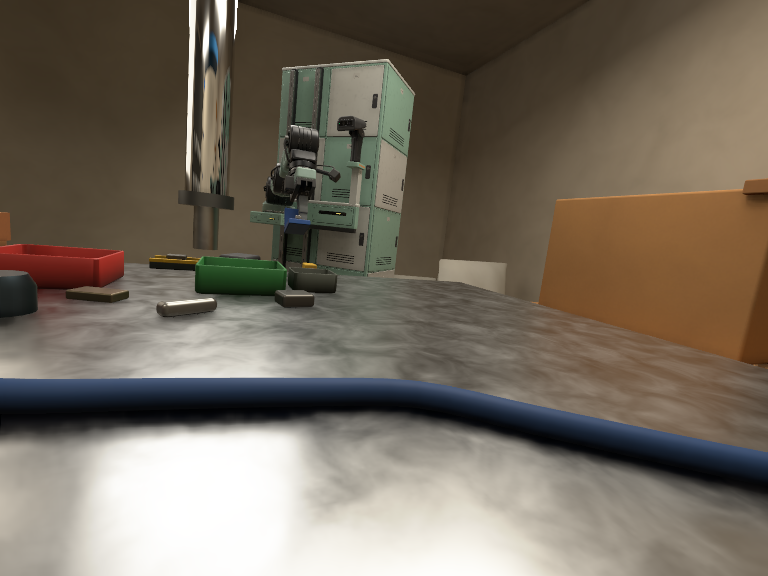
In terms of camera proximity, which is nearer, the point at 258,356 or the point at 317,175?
the point at 258,356

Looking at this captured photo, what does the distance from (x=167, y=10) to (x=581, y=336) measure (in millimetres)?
3994

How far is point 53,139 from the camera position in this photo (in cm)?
287.8

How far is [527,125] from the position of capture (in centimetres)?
320.9

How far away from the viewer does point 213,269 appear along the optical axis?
24.05 inches

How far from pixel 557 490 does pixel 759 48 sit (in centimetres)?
270.3

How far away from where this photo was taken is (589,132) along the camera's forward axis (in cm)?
264.1

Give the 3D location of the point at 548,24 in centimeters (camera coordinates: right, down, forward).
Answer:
(137.3, -219.9, 302.4)

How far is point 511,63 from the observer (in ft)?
11.261

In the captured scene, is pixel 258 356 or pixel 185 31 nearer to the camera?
pixel 258 356

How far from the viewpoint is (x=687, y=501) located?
0.209 m

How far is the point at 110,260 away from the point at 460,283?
36.26 inches

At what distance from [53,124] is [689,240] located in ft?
13.544

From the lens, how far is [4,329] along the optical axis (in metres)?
0.359

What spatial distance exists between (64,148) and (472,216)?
3.670 metres

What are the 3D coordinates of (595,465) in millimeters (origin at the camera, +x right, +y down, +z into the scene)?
(137, 115, 235)

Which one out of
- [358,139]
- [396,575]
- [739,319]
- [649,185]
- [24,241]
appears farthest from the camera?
[24,241]

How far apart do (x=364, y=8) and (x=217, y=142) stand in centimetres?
232.3

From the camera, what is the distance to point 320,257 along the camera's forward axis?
1.764 m

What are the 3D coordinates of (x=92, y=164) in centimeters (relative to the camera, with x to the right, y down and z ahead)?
(-241.1, -102.2, 299.7)

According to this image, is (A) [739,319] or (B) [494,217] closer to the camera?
(A) [739,319]

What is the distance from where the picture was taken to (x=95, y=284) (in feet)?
1.818

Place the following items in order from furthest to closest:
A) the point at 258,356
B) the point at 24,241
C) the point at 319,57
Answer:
the point at 319,57 > the point at 24,241 > the point at 258,356
